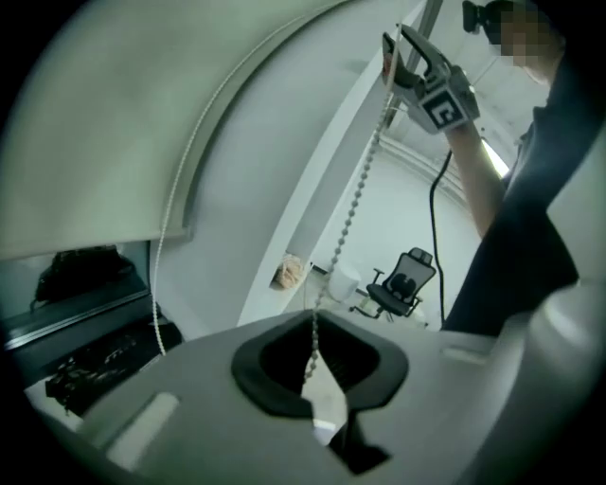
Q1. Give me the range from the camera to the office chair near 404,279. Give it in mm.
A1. approximately 1769 millimetres

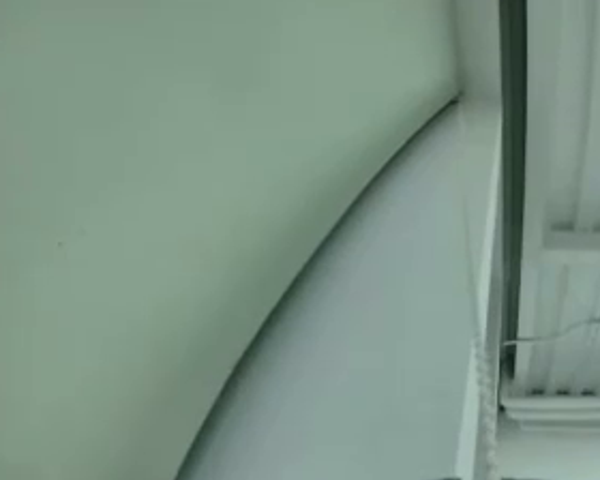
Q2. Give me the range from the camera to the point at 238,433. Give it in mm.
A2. approximately 203 millimetres

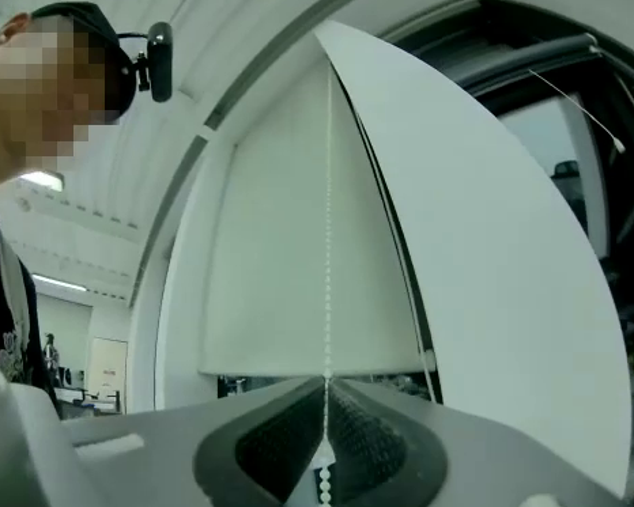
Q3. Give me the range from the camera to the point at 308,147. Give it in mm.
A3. approximately 587 millimetres

